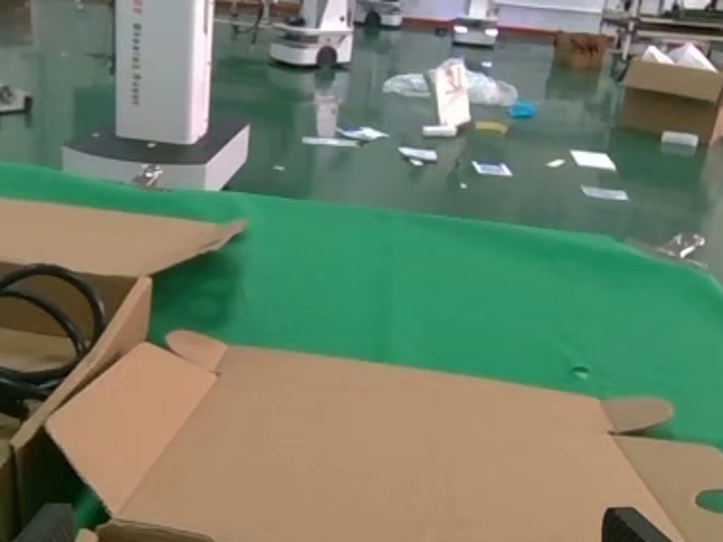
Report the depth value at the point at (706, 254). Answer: 293.7 cm from the camera.
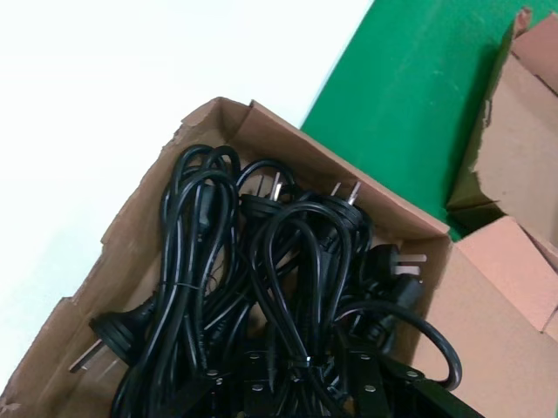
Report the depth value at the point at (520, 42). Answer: 39.3 cm from the camera.
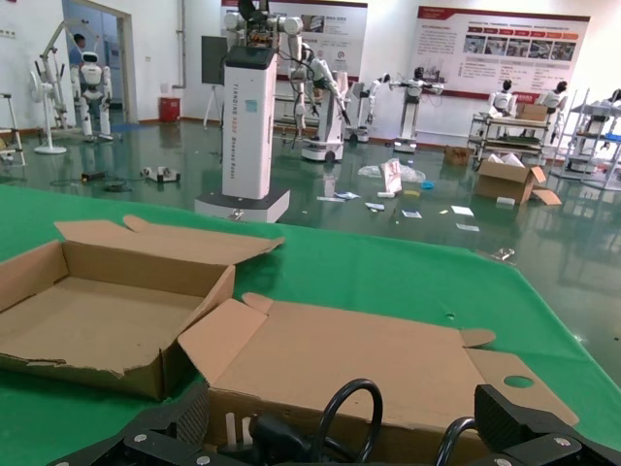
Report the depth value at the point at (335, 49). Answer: 666.7 cm from the camera.
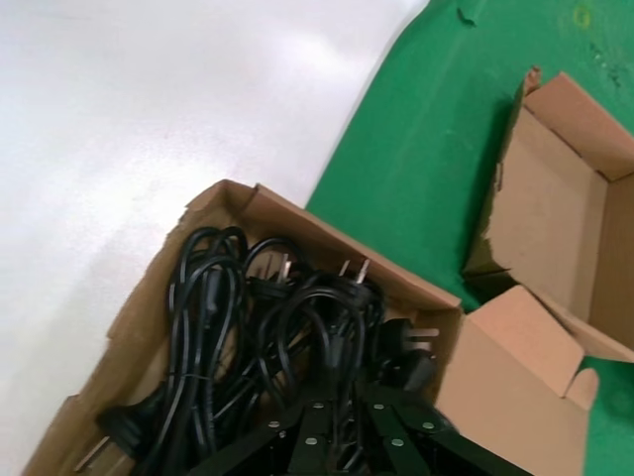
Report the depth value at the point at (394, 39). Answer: 41.0 cm from the camera.
